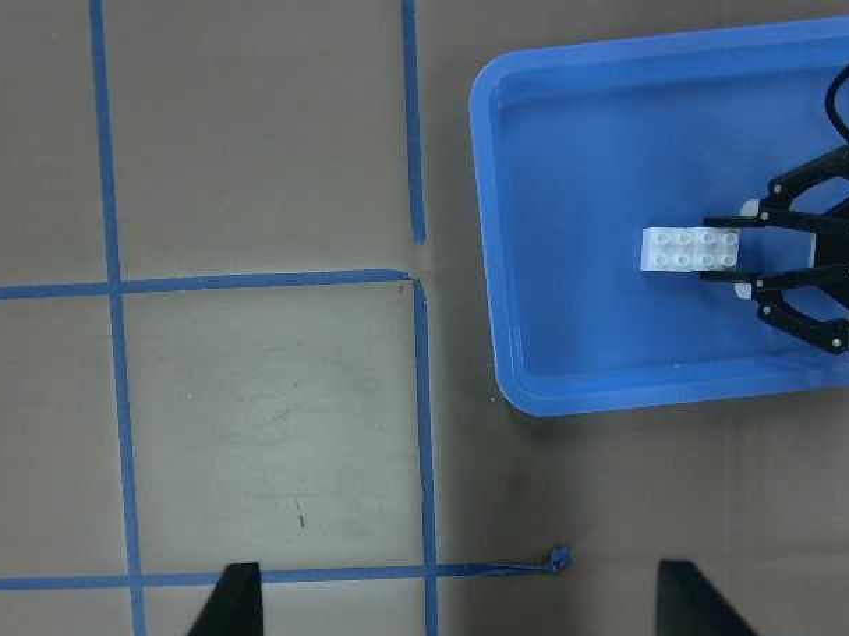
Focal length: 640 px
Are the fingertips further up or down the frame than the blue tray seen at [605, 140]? down
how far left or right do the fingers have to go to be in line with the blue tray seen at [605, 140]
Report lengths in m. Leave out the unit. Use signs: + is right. 0.137
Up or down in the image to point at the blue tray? up
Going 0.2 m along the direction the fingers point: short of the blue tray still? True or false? true
